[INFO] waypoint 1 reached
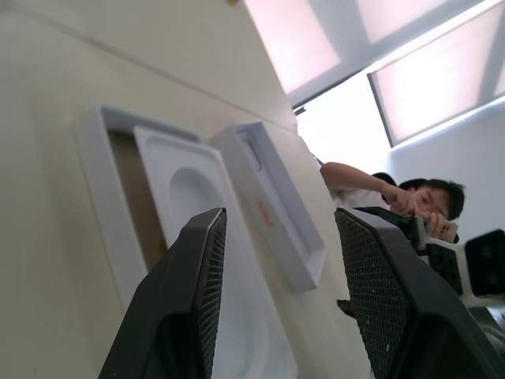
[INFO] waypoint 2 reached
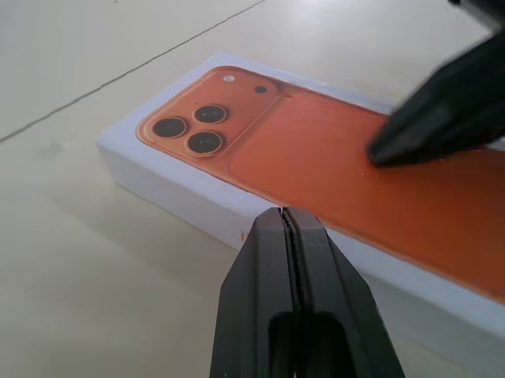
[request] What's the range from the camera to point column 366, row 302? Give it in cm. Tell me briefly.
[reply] About 6.2 cm.
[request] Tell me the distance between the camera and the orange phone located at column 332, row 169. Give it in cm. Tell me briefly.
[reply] Depth: 12.5 cm.
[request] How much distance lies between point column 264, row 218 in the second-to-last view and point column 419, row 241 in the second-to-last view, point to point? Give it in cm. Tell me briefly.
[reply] Somewhere around 14.8 cm.
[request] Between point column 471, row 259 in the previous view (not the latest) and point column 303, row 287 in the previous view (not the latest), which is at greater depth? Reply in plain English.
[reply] Point column 303, row 287 in the previous view (not the latest), I'd say.
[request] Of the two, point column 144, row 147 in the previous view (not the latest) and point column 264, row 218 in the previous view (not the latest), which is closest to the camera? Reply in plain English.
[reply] Point column 144, row 147 in the previous view (not the latest), it seems.
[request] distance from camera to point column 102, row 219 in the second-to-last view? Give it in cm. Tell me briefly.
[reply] Roughly 16.2 cm.
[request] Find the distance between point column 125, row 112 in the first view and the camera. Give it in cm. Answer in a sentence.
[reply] I'd say 18.9 cm.
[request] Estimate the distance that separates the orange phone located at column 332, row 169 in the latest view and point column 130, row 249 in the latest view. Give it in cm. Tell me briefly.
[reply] 8.9 cm or so.
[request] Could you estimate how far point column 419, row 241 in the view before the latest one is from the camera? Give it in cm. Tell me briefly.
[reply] Depth: 25.7 cm.
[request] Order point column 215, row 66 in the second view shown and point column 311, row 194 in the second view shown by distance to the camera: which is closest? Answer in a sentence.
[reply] Point column 311, row 194 in the second view shown is closer.
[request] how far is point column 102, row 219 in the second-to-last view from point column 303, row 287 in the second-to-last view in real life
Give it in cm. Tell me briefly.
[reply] Straight line: 24.2 cm.
